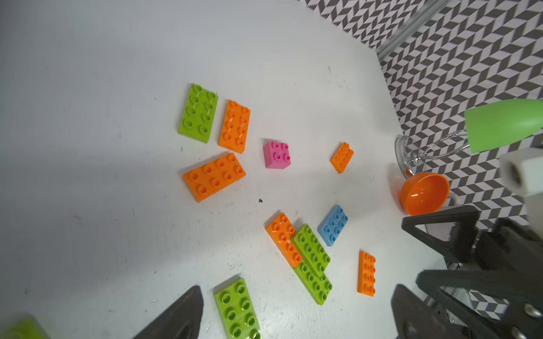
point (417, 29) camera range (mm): 614
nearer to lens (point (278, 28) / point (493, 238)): point (493, 238)
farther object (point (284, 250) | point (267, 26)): point (267, 26)
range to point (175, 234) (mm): 191
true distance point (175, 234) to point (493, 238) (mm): 322
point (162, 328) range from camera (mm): 65
